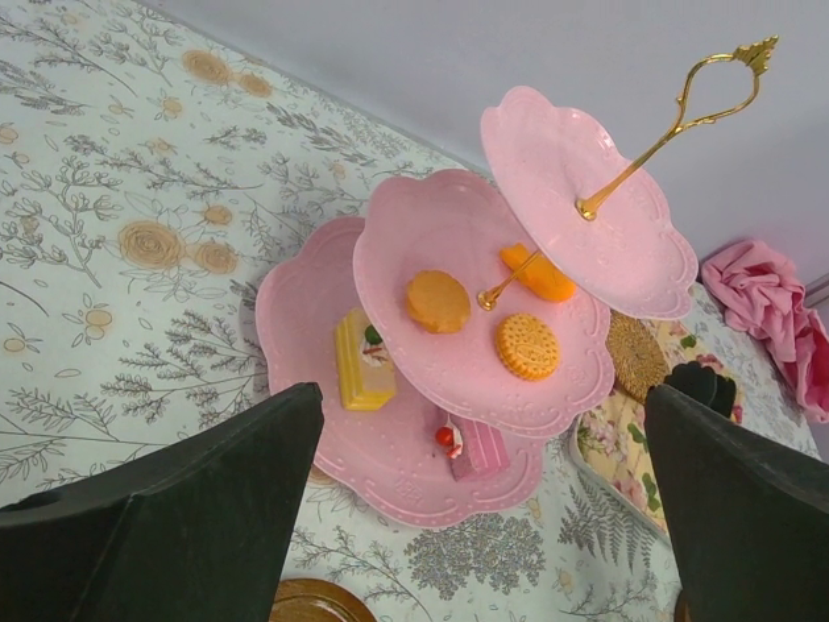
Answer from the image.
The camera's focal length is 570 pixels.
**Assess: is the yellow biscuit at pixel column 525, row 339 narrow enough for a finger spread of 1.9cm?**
no

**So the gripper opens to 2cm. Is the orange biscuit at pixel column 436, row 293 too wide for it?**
yes

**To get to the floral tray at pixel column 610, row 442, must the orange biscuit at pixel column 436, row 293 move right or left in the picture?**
right

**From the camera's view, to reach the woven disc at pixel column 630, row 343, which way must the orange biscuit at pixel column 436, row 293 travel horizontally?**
right

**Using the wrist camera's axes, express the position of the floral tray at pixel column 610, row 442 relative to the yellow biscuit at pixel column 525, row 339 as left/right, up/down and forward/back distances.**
9.3cm right, 10.4cm down, 17.3cm forward

